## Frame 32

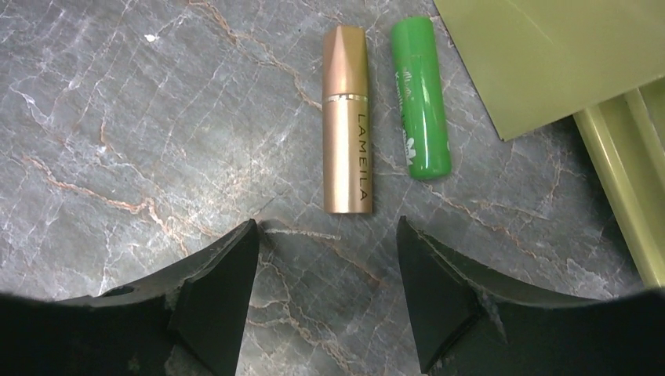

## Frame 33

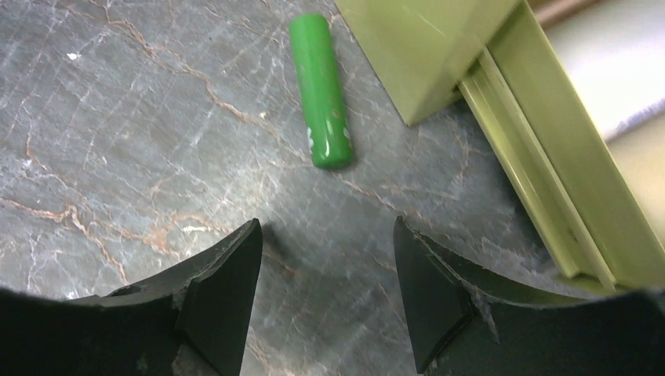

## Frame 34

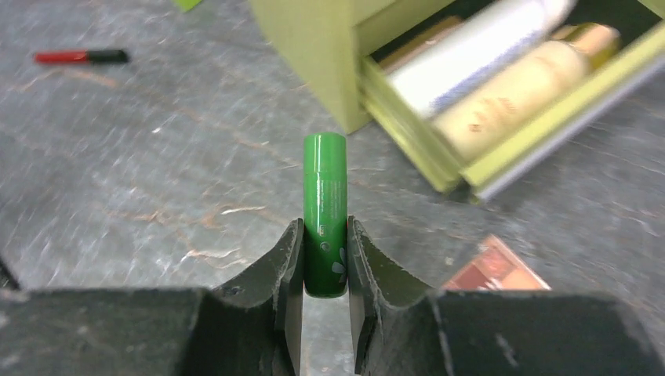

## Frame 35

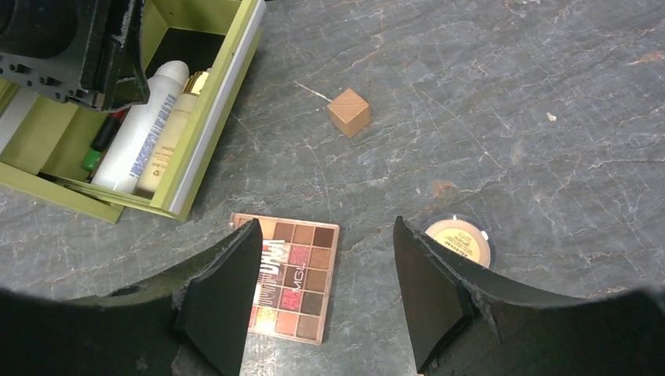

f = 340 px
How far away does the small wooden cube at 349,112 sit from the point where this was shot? approximately 0.322 m
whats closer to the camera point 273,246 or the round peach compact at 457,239 the round peach compact at 457,239
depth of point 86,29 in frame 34 approximately 0.367 m
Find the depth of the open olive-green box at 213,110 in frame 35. approximately 0.308 m
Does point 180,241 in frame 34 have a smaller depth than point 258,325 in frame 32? no
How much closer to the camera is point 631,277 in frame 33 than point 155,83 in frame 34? 0.222 m
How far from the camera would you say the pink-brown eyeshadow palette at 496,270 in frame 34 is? approximately 0.217 m
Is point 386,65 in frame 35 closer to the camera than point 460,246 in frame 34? no
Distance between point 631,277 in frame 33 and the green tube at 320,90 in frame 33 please approximately 0.128 m
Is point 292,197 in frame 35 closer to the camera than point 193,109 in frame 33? no
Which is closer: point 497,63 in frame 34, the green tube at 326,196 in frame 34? the green tube at 326,196 in frame 34
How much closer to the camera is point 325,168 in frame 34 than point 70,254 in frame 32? 0.021 m
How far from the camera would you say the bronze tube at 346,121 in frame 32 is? approximately 0.140 m
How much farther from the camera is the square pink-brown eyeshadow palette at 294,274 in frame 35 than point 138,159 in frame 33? 0.132 m
